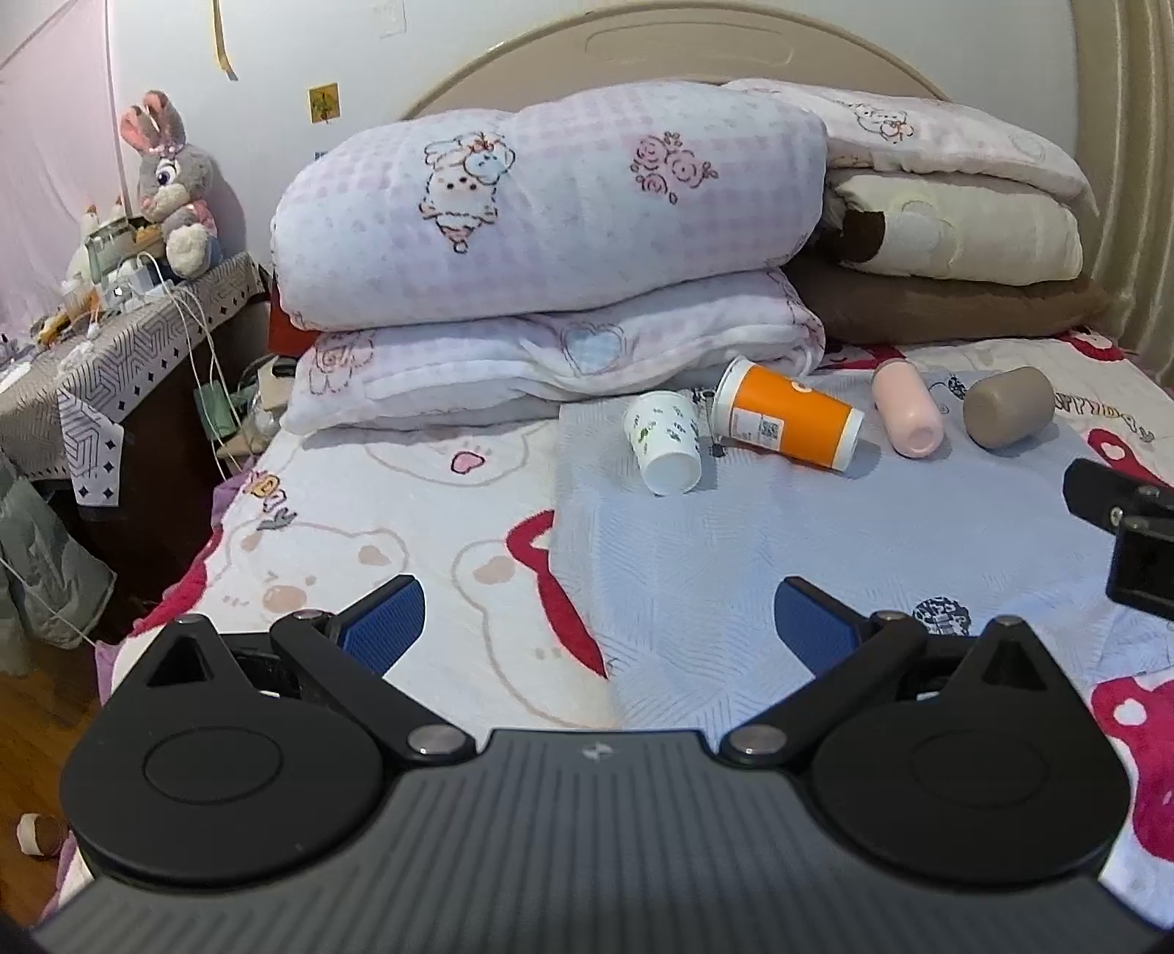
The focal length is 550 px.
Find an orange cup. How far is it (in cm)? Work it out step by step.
Position in the image: (764, 409)
Endpoints: (776, 451), (796, 380)
Size in the image = √((796 - 776)² + (451 - 380)²) = 74 px
Real size ≈ 6.9 cm
Depth = focal length × real size / size in the image = 550 × 6.9 / 74 = 51.3 cm
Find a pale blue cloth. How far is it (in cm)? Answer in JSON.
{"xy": [963, 534], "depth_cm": 39.8}
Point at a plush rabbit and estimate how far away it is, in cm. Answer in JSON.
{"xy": [177, 173], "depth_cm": 82.5}
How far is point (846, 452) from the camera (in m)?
0.46
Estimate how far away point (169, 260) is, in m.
0.86
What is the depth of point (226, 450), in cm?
106.4
